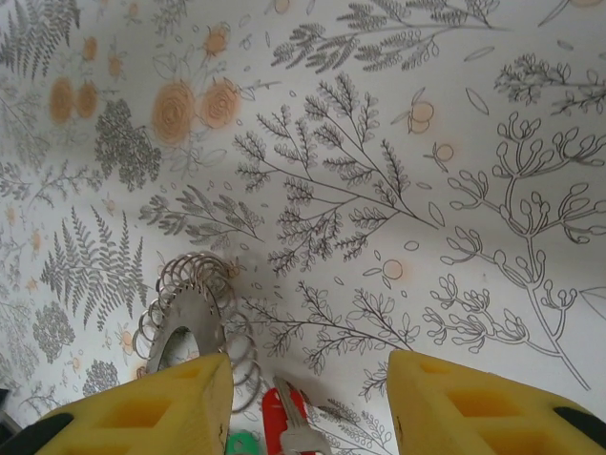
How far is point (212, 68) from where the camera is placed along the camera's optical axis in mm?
223

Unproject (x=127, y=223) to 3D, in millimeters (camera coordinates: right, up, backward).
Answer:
(-128, 3, -271)

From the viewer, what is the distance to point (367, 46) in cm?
17.1

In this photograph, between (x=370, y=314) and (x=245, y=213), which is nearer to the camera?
(x=370, y=314)

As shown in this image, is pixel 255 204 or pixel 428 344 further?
pixel 255 204

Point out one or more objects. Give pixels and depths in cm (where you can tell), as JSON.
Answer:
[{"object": "keyring", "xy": [193, 318]}, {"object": "flowered table", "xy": [474, 141], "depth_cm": 14.8}, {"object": "keys", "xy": [284, 422], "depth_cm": 18.3}]

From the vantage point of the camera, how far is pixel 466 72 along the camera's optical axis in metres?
0.149

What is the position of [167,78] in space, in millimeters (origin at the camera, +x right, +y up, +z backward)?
(-89, 98, -244)

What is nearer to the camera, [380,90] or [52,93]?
[380,90]

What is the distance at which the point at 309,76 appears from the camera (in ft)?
0.615

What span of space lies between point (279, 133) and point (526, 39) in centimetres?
11.6

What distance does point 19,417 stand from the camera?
0.375 metres

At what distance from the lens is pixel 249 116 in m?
0.209

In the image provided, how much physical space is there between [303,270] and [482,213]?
8.9 centimetres

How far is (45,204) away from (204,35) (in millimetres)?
227

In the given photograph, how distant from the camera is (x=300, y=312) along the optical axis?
194 mm

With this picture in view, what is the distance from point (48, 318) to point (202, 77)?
26.8 cm

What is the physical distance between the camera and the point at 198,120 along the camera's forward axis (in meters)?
0.230
